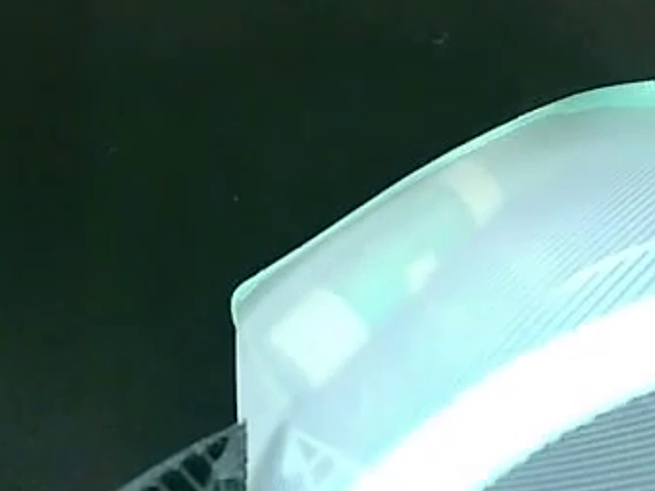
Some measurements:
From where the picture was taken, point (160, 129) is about 10.4 in away.
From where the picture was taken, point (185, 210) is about 10.3 in away.
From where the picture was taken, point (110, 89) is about 10.5 in away.
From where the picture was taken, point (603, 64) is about 10.2 in away.
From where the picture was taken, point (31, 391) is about 10.2 in away.
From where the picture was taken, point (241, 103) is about 10.4 in away.
